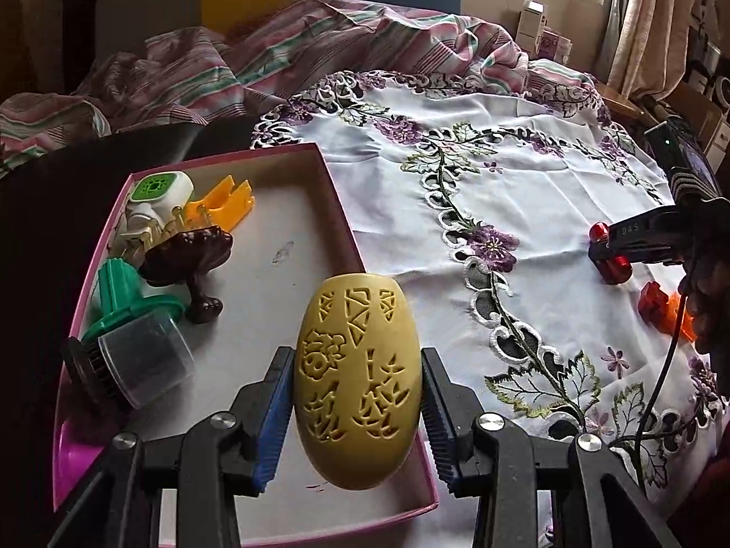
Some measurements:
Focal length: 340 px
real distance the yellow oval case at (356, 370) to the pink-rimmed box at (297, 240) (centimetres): 17
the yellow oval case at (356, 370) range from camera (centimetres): 10
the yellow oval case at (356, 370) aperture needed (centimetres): 4
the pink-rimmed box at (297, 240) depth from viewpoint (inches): 10
